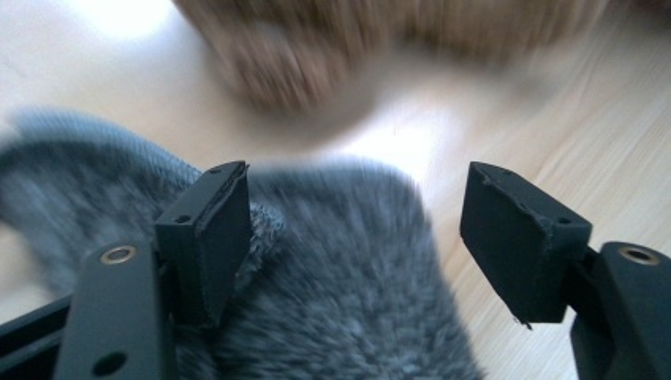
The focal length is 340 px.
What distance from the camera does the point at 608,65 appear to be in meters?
0.250

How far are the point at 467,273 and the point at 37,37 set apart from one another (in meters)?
0.268

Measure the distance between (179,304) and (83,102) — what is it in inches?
6.33

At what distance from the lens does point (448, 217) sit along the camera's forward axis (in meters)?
0.169

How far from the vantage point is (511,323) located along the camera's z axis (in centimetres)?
14.6

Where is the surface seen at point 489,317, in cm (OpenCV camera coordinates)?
(6.6, 5.4, 14.6)

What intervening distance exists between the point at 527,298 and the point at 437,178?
0.110 metres

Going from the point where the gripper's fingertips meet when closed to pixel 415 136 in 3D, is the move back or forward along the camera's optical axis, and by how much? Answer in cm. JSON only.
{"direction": "forward", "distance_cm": 8.6}

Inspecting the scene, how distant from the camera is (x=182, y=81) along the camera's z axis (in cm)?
19.4

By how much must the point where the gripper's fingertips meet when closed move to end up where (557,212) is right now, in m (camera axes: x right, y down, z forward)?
(0.043, 0.010, -0.034)

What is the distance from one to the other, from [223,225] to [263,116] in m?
0.117

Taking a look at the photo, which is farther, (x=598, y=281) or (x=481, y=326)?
(x=481, y=326)

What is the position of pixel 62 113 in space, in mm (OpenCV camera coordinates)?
(-139, -39, 173)

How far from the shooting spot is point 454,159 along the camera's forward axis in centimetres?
18.8

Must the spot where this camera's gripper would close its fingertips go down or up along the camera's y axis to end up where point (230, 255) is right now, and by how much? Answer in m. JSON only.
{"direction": "down", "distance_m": 0.021}

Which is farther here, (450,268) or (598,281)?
(450,268)

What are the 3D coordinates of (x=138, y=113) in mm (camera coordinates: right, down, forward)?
(-103, -40, 179)

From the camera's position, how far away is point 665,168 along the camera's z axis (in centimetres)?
20.3

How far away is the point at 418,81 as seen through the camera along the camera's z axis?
0.217 m

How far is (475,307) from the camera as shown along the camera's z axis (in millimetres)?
148

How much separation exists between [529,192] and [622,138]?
18.7 centimetres

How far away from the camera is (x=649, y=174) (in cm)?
19.9

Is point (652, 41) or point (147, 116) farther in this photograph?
point (652, 41)

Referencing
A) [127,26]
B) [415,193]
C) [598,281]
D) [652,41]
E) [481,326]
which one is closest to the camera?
[598,281]

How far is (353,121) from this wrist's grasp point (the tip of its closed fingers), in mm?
93

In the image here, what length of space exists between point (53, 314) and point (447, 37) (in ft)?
0.805

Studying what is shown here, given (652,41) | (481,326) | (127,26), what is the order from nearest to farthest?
(481,326) < (127,26) < (652,41)
